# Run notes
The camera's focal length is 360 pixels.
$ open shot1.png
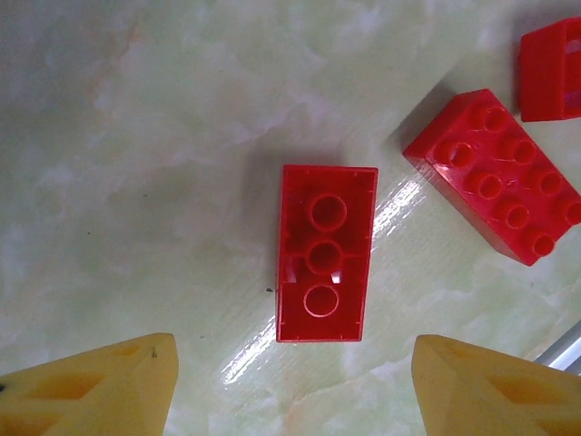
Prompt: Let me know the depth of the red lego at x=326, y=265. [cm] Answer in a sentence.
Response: I'd say 12.7 centimeters.

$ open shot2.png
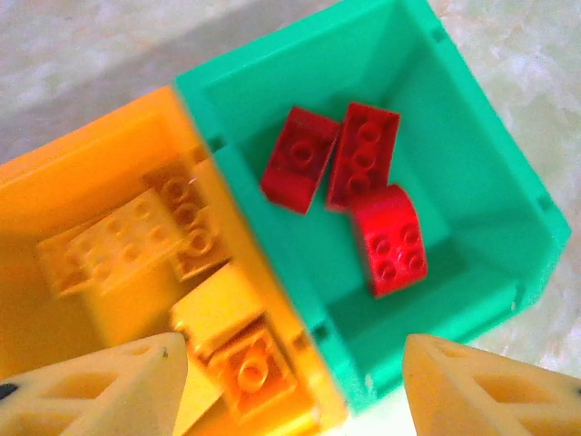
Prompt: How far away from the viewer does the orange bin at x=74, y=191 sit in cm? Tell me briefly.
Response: About 17.2 centimeters from the camera.

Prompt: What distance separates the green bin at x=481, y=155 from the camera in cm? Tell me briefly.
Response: Approximately 16.6 centimeters.

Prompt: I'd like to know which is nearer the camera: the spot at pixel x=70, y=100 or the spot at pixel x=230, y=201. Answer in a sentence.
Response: It looks like the spot at pixel x=230, y=201 is nearer.

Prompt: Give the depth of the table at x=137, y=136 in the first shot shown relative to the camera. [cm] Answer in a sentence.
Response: The table at x=137, y=136 in the first shot shown sits about 13.1 centimeters away.

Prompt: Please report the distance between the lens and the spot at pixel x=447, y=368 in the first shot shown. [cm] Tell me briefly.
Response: Looks like 7.2 centimeters.

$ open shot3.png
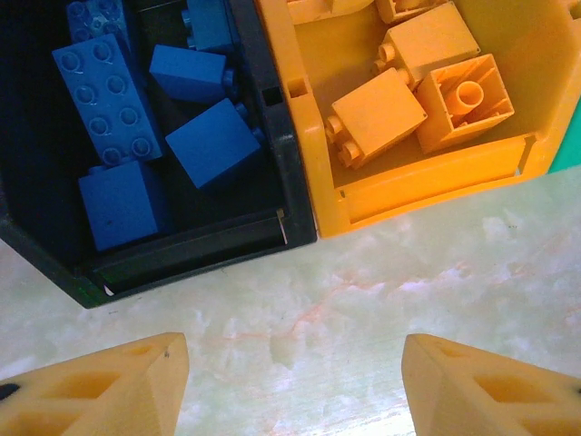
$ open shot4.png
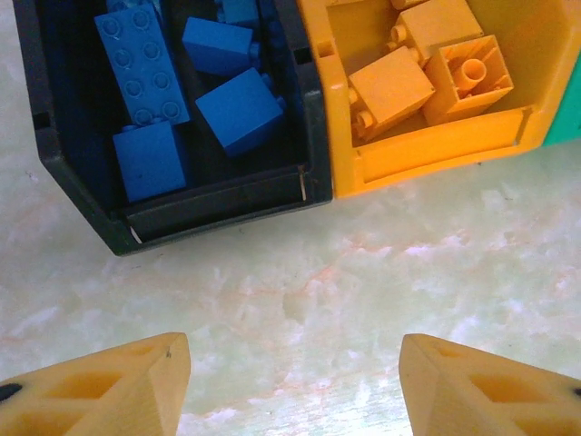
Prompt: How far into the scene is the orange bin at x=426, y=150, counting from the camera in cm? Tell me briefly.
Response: 18.5 centimeters.

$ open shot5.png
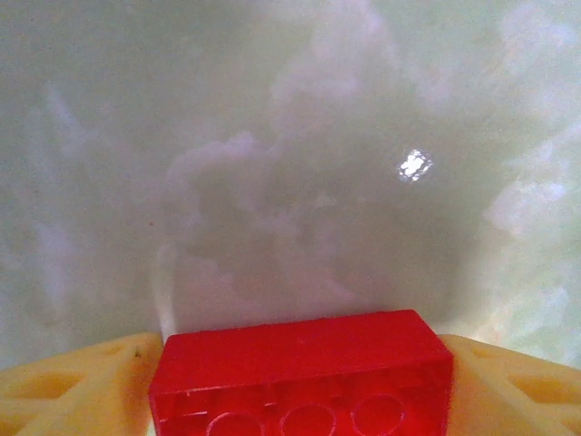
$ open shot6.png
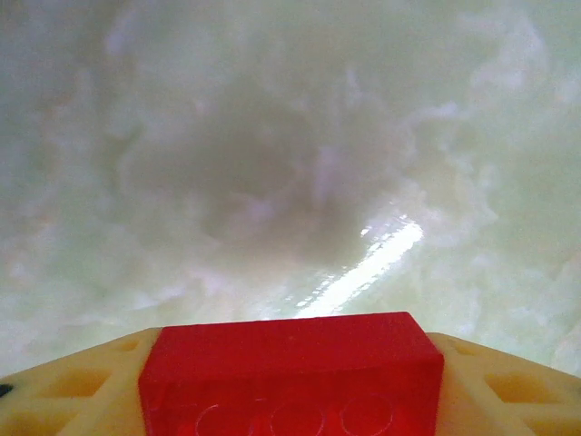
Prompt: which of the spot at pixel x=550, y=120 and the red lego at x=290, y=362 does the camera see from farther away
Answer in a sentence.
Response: The spot at pixel x=550, y=120 is the farther one.

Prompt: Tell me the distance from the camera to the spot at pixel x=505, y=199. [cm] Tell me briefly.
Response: Depth: 14.4 centimeters.

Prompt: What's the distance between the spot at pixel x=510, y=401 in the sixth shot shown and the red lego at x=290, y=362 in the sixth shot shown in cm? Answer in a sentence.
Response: I'd say 4.3 centimeters.

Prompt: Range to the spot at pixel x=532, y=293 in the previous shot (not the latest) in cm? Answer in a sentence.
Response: That's 10.3 centimeters.

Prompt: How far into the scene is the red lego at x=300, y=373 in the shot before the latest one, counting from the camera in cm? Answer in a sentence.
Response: It's roughly 7.4 centimeters from the lens.

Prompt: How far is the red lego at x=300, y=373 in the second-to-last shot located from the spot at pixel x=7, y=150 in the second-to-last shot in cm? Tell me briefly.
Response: Roughly 7.9 centimeters in a straight line.

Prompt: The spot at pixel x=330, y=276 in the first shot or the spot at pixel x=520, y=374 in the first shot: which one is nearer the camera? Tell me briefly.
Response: Closer: the spot at pixel x=520, y=374 in the first shot

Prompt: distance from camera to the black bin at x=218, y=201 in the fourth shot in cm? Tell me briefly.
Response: About 18.2 centimeters.

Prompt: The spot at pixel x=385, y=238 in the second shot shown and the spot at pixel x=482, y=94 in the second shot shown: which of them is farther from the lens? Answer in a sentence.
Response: I think the spot at pixel x=385, y=238 in the second shot shown.

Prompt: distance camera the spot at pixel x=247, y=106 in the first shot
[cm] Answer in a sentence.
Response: The camera is 13.2 centimeters from the spot at pixel x=247, y=106 in the first shot.

